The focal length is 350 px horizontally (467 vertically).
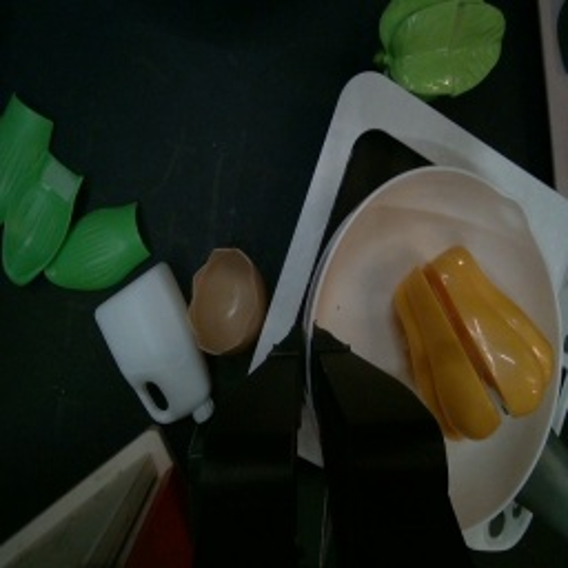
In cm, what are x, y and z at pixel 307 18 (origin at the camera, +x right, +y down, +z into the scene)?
(1.4, -12.5, 21.5)

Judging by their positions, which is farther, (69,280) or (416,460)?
(69,280)

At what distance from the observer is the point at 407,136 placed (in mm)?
174

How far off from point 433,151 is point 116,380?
7.92 inches

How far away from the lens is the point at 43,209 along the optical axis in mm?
195

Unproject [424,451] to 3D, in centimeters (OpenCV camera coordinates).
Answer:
(2.8, 2.5, 7.1)

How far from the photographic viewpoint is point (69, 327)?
203mm

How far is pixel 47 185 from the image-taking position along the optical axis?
197mm

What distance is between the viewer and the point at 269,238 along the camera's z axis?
0.697ft

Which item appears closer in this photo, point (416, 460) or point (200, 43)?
point (416, 460)

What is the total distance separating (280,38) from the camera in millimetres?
214

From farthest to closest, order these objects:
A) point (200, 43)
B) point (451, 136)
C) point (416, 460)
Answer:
1. point (200, 43)
2. point (451, 136)
3. point (416, 460)

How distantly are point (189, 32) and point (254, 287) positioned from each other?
0.12 metres

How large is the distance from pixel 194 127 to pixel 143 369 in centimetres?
11.0

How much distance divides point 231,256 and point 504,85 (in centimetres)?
19.5

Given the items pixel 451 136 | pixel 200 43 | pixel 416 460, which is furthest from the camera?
pixel 200 43

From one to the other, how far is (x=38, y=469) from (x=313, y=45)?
25.3 cm

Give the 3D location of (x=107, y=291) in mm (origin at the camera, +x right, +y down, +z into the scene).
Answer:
(-105, 2, 204)

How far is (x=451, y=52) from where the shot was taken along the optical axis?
19.7 cm

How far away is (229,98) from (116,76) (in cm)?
6.7

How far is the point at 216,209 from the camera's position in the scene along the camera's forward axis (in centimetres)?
21.1

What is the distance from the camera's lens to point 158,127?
0.683ft

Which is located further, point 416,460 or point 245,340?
point 245,340
